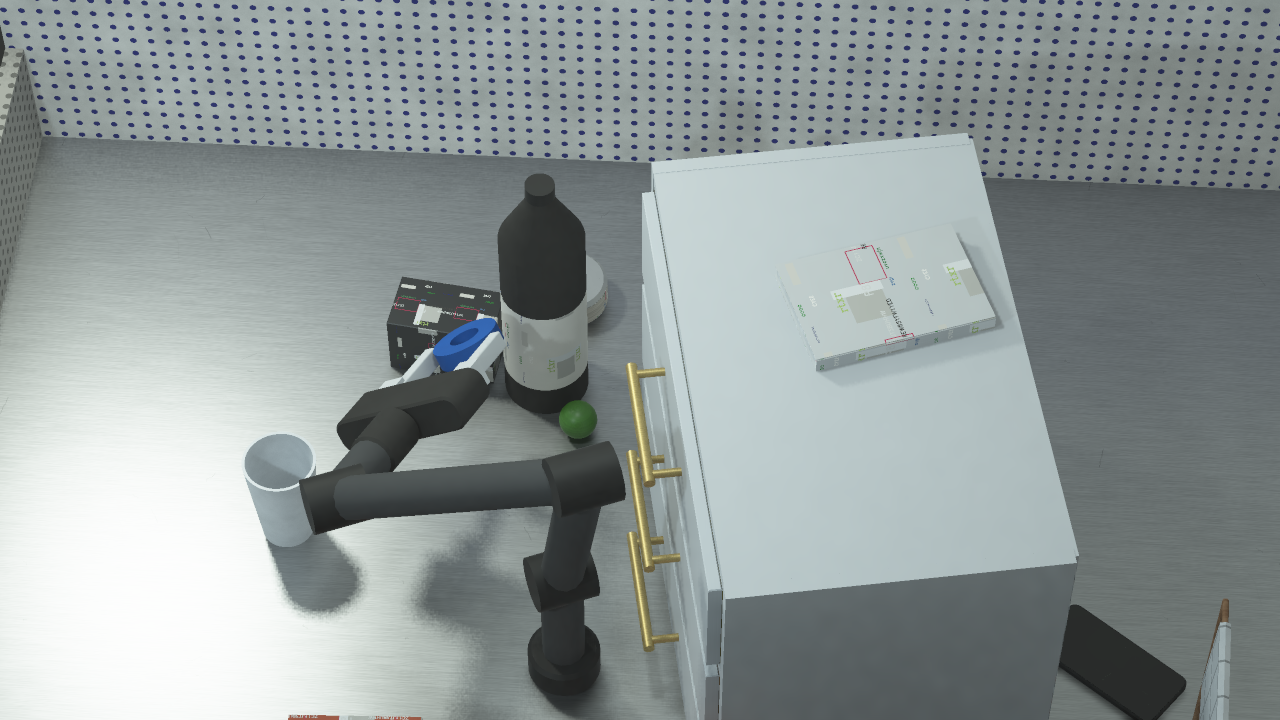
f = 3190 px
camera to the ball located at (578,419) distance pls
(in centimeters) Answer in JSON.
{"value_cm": 329}

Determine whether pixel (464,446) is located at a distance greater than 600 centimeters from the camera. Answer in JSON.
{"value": false}

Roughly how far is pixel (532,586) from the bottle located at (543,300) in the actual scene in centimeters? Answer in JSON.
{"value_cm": 33}

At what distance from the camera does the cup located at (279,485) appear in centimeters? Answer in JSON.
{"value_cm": 324}

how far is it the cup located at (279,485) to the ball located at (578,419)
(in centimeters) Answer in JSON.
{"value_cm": 31}

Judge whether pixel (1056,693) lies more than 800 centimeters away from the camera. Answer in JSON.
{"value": false}

